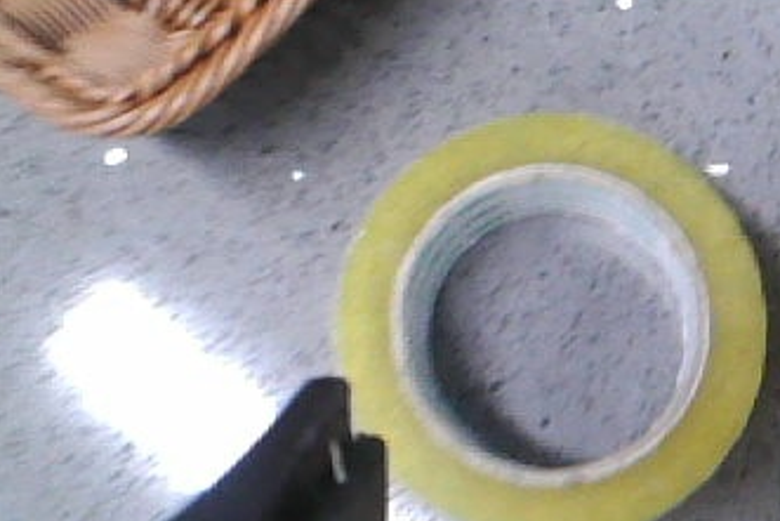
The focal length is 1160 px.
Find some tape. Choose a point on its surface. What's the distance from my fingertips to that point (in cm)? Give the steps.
Where the fingertips would meet: at (585, 453), depth ~ 11.7 cm
Tape: at (529, 163), depth ~ 30.7 cm
Ahead = object depth - fingertip depth = 30.7 - 11.7 = 19.0 cm
Right of the fingertips ~ -1.0 cm
Down from the fingertips ~ -2.4 cm
Total distance = sqrt(ahead**2 + right**2 + down**2) = sqrt(19.0**2 + (-1.0)**2 + (-2.4)**2) = 19.2 cm
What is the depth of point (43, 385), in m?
0.34
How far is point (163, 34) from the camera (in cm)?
34.6
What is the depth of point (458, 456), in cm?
28.7
